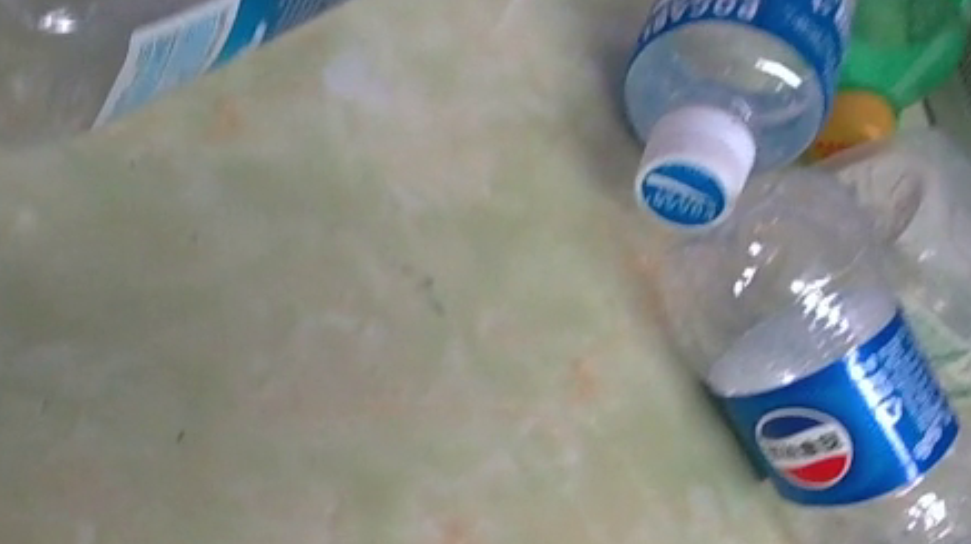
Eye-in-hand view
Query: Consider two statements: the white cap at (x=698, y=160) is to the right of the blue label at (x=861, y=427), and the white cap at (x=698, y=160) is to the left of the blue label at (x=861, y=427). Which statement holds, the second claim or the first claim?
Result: the second claim
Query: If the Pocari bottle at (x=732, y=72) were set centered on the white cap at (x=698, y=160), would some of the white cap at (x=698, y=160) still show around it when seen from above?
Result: no
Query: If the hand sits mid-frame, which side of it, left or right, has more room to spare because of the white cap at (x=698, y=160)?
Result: left
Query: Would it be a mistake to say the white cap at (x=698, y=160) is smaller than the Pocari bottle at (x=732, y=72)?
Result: no
